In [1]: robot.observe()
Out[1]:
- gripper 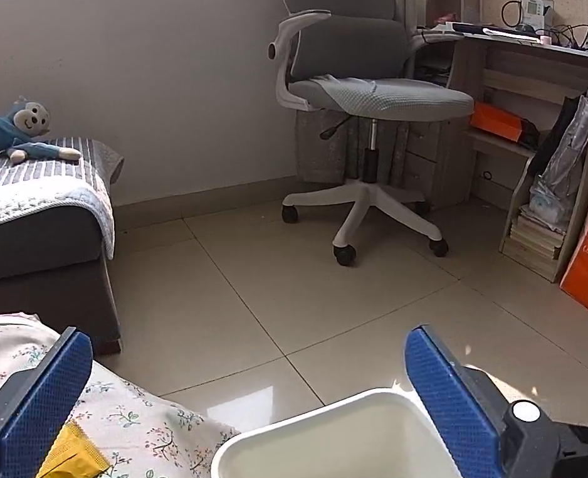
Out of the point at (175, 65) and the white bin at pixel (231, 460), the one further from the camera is the point at (175, 65).
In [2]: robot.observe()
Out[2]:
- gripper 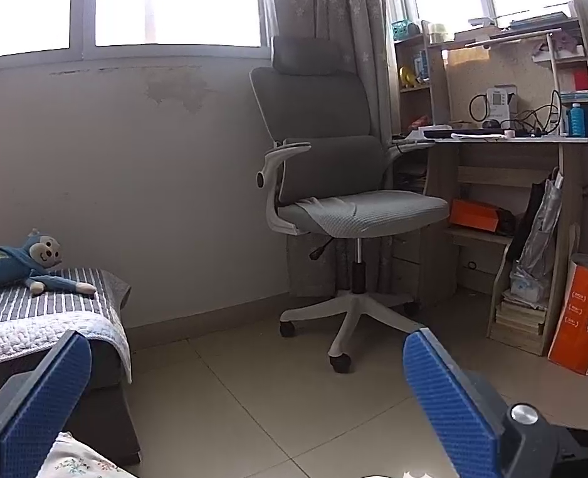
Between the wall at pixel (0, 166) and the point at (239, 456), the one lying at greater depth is the wall at pixel (0, 166).
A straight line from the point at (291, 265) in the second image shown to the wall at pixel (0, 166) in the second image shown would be 114.8 cm long.
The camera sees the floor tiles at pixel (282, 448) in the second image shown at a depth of 81.7 cm.
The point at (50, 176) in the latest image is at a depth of 105.9 cm.
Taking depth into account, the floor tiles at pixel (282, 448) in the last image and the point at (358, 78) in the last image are 135.9 cm apart.
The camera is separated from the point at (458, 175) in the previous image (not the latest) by 147.0 cm.
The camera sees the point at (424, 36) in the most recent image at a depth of 154.8 cm.
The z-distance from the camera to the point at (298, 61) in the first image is 108.7 cm.
